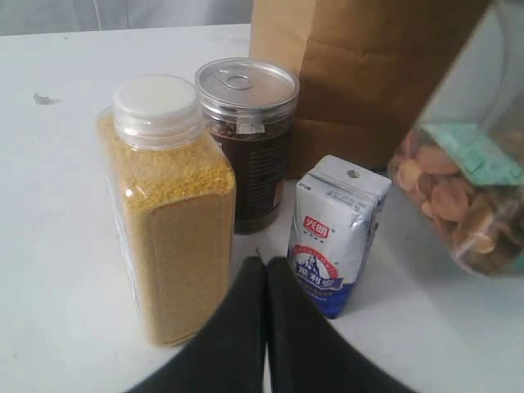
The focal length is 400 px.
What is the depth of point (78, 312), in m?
0.262
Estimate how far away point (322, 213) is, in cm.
22.6
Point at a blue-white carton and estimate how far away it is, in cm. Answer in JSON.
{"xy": [337, 237], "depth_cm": 22.8}
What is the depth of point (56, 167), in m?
0.378
